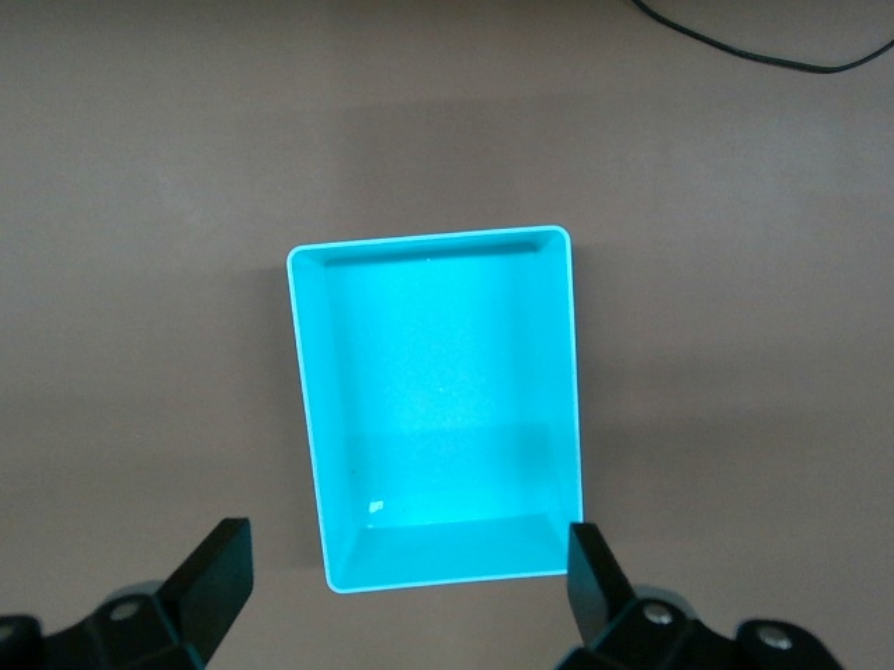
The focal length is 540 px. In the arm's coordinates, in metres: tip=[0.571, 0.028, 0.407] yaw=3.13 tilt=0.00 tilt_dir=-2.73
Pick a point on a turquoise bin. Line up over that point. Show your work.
Turquoise bin: pixel (436, 338)
Going straight down, the gripper lands at: (435, 350)
Offset right in the image ≈ 0.002 m
Offset up in the image ≈ 0.013 m
Image right, in the arm's axes = (cos(yaw), sin(yaw)) = (cos(3.13), sin(3.13)) = (-1.000, 0.012)
Image up, in the arm's axes = (-sin(yaw), cos(yaw)) = (-0.012, -1.000)
Move = offset right × image right + offset up × image up = 0.002 × (-1.000, 0.012) + 0.013 × (-0.012, -1.000) = (-0.002, -0.013) m
Target = tip + move = (0.571, 0.028) + (-0.002, -0.013) = (0.569, 0.015) m
Distance to move = √((-0.002)² + (-0.013)²) = 0.013 m
Lined up to begin with (within 0.02 m)? 0.013 < 0.02, so yes
